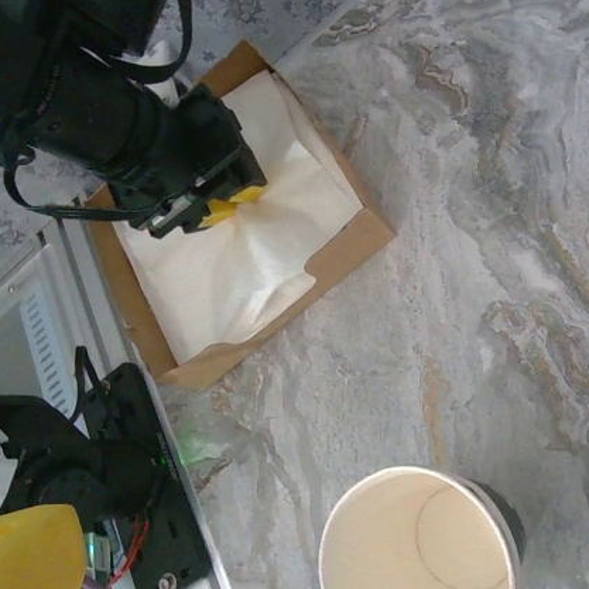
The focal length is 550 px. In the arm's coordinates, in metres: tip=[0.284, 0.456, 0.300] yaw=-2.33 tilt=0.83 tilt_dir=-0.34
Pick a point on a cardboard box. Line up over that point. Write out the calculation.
Cardboard box: at (358, 240)
Spot straight below the gripper: (532, 494)
Offset right in the image ≈ -0.094 m
Offset up in the image ≈ 0.173 m
Image right, in the arm's axes = (cos(yaw), sin(yaw)) = (cos(-2.33), sin(-2.33)) = (-0.688, -0.725)
Image up, in the arm's axes = (-sin(yaw), cos(yaw)) = (0.725, -0.688)
Move = offset right × image right + offset up × image up = -0.094 × (-0.688, -0.725) + 0.173 × (0.725, -0.688) = (0.190, -0.051) m
Target = tip + move = (0.284, 0.456) + (0.190, -0.051) = (0.474, 0.405) m
Distance to move = √(0.190² + (-0.051)²) = 0.197 m
Lined up before moving (within 0.02 m)? 0.197 ≥ 0.02, so no
